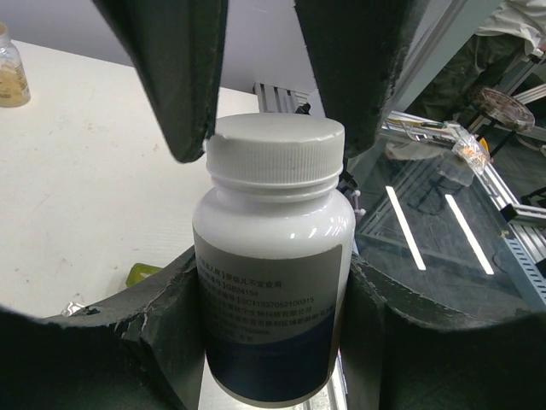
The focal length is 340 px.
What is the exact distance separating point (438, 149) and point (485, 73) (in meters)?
1.391

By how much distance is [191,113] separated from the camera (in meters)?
0.070

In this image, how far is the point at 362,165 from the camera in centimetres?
63.3

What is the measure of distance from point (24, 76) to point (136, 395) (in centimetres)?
53.0

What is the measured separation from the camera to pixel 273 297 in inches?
3.57

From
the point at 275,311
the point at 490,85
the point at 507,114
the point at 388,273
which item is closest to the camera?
the point at 275,311

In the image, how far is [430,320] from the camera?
0.064 meters

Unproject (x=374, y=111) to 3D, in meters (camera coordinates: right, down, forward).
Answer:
(0.032, -0.031, 0.106)

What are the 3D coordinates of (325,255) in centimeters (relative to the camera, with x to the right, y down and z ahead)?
(1.4, 1.3, 8.9)

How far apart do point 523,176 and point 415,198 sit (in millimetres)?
2742

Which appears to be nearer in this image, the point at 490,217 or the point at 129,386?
the point at 129,386

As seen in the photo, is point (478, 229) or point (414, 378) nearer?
point (414, 378)

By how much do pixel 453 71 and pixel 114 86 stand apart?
1.511 m

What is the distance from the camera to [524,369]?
0.037m

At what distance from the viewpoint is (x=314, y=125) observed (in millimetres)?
93

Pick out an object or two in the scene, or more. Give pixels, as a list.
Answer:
- small amber bottle (10, 73)

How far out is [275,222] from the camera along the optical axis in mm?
86

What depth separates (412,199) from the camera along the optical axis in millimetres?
615
